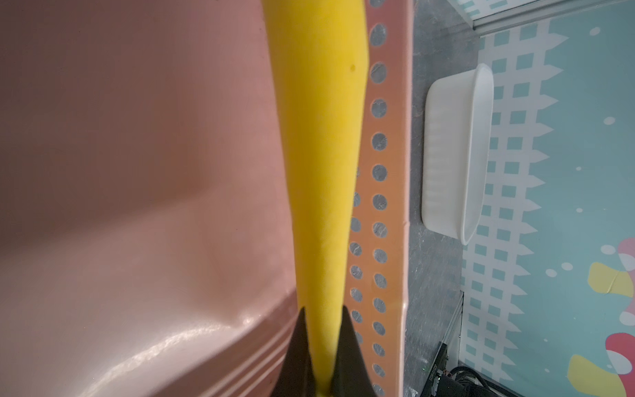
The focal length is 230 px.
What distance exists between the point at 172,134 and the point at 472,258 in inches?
33.60

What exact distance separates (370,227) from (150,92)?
0.122 meters

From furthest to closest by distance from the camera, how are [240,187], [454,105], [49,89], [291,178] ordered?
1. [454,105]
2. [240,187]
3. [49,89]
4. [291,178]

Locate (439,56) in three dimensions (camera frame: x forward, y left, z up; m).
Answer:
(0.351, -0.193, 0.210)

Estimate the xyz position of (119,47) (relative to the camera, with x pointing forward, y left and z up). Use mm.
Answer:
(91, 77, 56)

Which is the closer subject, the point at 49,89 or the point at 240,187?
the point at 49,89

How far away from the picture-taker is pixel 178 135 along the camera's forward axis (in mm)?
110

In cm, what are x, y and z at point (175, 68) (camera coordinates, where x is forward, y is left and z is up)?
(10.5, 6.4, 5.5)

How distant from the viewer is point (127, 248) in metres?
0.103

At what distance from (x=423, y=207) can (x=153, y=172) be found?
355mm

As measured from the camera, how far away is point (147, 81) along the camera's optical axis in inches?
3.87

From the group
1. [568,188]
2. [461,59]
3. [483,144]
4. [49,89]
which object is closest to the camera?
[49,89]

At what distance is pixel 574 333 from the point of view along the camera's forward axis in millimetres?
594

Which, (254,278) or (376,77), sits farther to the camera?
(254,278)

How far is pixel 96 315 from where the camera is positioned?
0.325 ft

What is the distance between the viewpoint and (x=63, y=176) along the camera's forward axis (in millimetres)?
86

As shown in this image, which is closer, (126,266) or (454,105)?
(126,266)

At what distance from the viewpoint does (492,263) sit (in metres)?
0.685

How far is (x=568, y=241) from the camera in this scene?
1.825 feet

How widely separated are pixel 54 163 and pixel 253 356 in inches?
3.66

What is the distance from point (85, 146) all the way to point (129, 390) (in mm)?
103

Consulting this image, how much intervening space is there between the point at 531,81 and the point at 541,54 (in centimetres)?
5.4

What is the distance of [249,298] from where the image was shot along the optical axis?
15.1 cm
